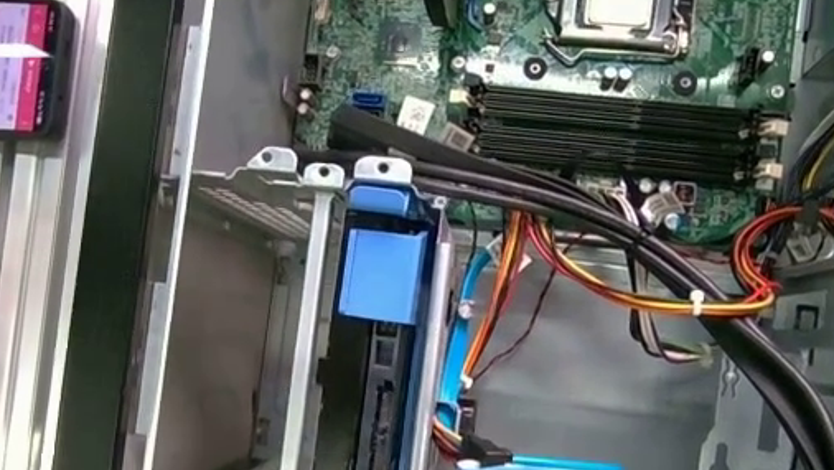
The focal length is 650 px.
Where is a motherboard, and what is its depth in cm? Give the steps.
Location: (590, 53)
Opposite edges: (297, 84), (791, 84)
Span in pixels = 791 - 297 = 494 px
Real span ≈ 24.8 cm
Depth = focal length · real span / span in pixels = 650 · 24.8 / 494 = 32.6 cm
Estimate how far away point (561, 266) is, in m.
0.264
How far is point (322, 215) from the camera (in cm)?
20.0
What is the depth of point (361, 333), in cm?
19.8
